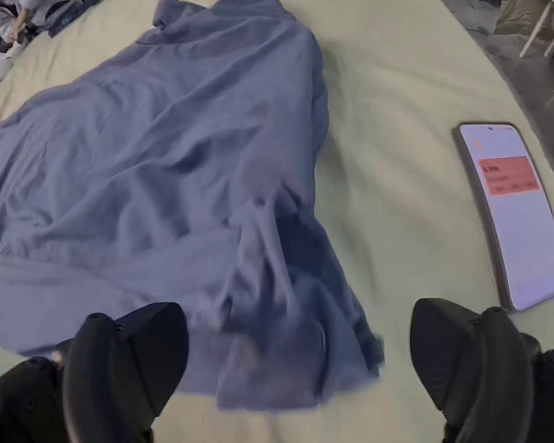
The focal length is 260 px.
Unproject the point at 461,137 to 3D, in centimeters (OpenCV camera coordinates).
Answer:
(15.1, -6.5, 17.1)

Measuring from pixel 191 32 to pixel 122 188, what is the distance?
0.572 ft

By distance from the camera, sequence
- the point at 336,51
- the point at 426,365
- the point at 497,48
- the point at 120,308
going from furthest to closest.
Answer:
the point at 497,48 → the point at 336,51 → the point at 120,308 → the point at 426,365

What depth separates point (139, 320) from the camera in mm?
79

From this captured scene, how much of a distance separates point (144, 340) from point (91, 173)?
222 mm

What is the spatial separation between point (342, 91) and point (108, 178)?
0.756ft

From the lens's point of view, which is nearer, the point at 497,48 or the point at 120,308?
the point at 120,308

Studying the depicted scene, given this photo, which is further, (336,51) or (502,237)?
(336,51)

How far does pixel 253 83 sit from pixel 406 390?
247 mm

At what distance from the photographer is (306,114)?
0.547 ft

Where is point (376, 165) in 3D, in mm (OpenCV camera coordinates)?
(72, -40, 179)

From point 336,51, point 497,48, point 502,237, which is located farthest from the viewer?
point 497,48

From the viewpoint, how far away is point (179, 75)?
0.23 m

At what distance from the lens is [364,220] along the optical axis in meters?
0.17

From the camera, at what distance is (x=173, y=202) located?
193 mm

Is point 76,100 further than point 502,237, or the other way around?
point 76,100

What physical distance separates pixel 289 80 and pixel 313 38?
0.06 metres

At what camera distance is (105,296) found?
0.589 ft

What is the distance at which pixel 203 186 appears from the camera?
0.19m

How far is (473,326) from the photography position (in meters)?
0.06

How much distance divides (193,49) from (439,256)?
0.29 meters

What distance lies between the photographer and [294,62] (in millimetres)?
180

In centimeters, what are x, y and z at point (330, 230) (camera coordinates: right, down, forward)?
(3.5, 0.6, 17.0)
